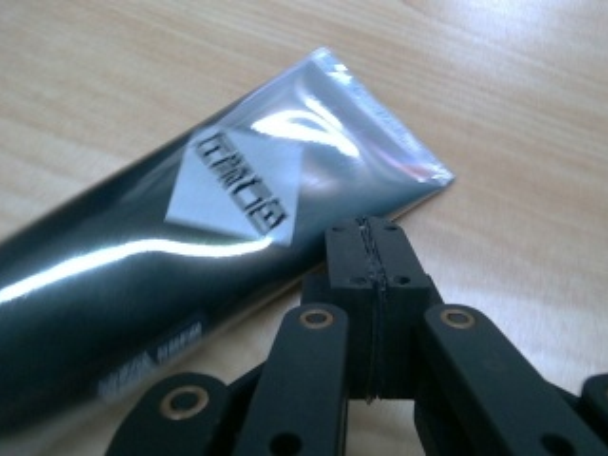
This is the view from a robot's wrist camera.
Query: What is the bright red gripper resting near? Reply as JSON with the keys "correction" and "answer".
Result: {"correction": "The gripper is black, not bright red.", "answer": "It is near a shiny dark tube."}
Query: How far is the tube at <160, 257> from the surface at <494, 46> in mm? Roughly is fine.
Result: 131mm
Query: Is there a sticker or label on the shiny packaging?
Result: Yes, there is a pale label with dark markings on it.
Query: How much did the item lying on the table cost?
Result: I can't tell from the photo how much it cost.
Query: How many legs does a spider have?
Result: A spider has eight legs.
